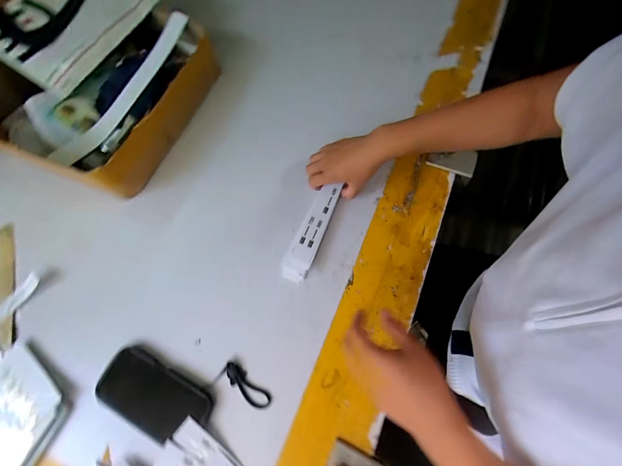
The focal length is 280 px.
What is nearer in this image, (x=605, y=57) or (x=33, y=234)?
(x=605, y=57)

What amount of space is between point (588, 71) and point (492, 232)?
887mm

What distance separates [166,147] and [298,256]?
0.326 metres

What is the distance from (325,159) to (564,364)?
0.367 metres

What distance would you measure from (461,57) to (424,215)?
13.60 inches

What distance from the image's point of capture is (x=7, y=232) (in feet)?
1.657

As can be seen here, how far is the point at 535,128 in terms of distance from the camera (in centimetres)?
36.2

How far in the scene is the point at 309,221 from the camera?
1.544ft

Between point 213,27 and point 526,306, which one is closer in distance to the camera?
point 526,306

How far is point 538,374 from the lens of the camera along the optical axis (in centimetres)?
21.6

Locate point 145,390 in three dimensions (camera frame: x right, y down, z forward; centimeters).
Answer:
(-23.6, 22.5, 40.6)

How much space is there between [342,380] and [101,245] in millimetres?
474

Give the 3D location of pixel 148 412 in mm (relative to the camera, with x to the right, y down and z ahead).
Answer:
(-228, 251, 397)

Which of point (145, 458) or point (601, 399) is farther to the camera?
point (145, 458)

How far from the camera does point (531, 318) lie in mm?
239

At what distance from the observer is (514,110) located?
13.93 inches

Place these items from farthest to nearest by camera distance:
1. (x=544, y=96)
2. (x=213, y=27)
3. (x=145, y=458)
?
(x=213, y=27)
(x=145, y=458)
(x=544, y=96)

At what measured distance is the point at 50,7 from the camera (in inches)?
22.04

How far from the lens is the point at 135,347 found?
425mm

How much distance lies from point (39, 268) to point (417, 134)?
64.0 centimetres

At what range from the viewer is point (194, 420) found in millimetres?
392

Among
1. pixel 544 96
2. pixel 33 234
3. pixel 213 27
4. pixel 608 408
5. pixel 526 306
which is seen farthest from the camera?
pixel 213 27

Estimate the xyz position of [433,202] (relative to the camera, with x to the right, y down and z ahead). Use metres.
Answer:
(0.211, -0.052, 0.488)
